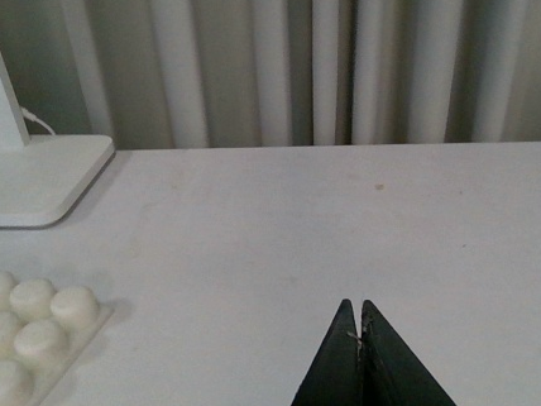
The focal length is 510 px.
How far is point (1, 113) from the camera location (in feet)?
1.782

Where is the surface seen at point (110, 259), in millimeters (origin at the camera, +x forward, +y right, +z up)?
(417, -129, -46)

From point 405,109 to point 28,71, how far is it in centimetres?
45.6

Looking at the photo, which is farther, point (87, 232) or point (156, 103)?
point (156, 103)

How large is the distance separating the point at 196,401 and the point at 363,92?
390mm

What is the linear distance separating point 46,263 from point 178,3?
29.8cm

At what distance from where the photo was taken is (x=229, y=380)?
1.014 feet

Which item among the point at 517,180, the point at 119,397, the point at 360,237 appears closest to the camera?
the point at 119,397

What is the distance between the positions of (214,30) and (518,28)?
33.2 cm

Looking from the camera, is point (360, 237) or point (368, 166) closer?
point (360, 237)

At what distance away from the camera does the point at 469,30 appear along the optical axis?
54.3 centimetres

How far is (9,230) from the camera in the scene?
1.513ft

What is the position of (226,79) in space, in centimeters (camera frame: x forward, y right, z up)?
(61.2, -5.2, 15.0)

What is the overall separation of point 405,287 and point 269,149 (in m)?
0.267

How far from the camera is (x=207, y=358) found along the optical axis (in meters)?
0.323

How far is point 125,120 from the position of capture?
2.099 feet

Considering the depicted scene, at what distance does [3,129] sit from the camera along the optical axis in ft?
1.823

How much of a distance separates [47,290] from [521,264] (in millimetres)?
352

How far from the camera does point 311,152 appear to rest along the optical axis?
1.889 feet

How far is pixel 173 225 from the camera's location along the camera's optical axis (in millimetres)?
457

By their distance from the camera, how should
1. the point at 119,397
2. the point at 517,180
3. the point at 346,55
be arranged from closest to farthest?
the point at 119,397
the point at 517,180
the point at 346,55

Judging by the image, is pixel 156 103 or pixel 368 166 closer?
pixel 368 166

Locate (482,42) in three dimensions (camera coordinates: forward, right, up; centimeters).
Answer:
(54.3, 23.6, 17.9)
